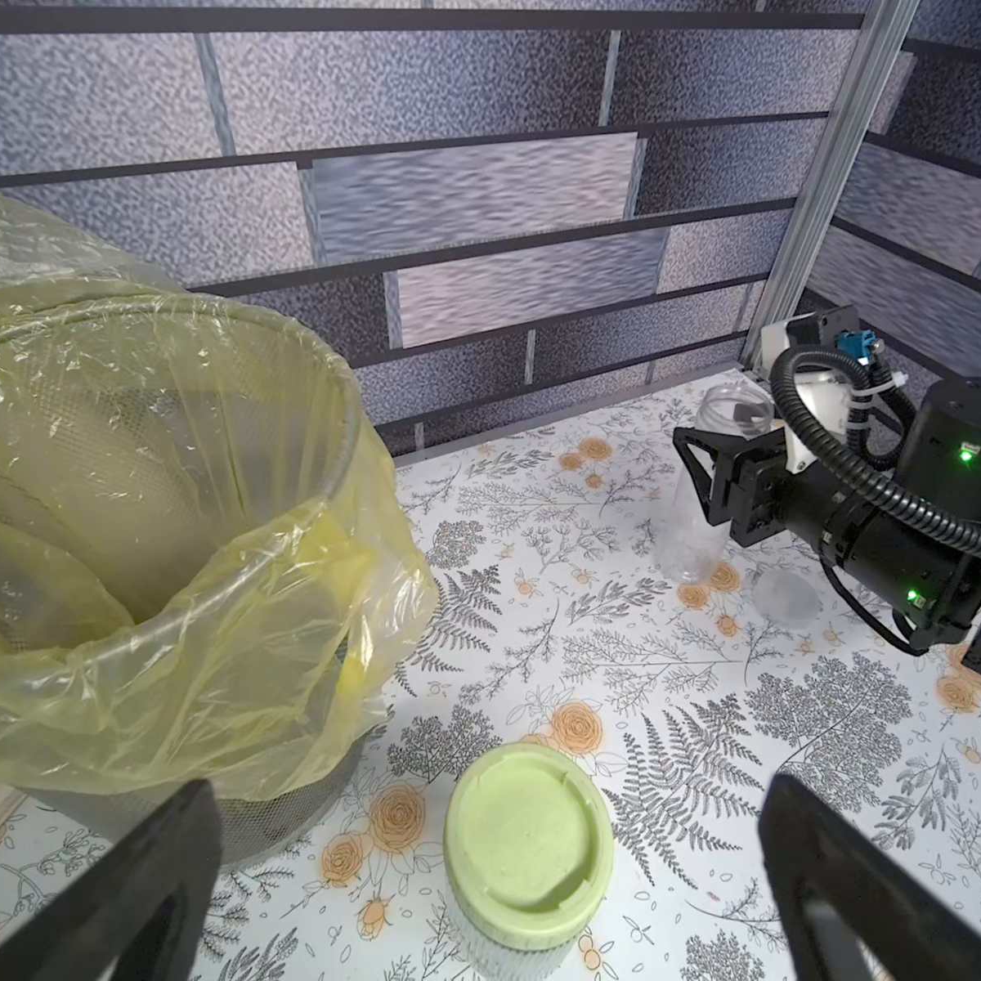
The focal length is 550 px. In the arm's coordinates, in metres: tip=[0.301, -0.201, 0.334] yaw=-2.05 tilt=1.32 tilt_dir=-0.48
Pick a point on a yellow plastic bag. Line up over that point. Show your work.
Yellow plastic bag: pixel (346, 405)
Spot straight below the gripper: below the picture
Error right in the picture ~ -0.064 m
Error up in the picture ~ 0.179 m
Picture right, in the arm's axes = (cos(yaw), sin(yaw)) = (cos(-2.05), sin(-2.05)) = (-0.461, -0.887)
Picture up, in the arm's axes = (-sin(yaw), cos(yaw)) = (0.887, -0.461)
Move = error right * picture right + error up * picture up = -0.064 * (-0.461, -0.887) + 0.179 * (0.887, -0.461) = (0.188, -0.026) m
New position = tip + move = (0.301, -0.201) + (0.188, -0.026) = (0.489, -0.227) m
Length of the move = sqrt(0.188**2 + (-0.026)**2) = 0.190 m
Already lined up (within 0.02 m)? 0.190 >= 0.02, so no
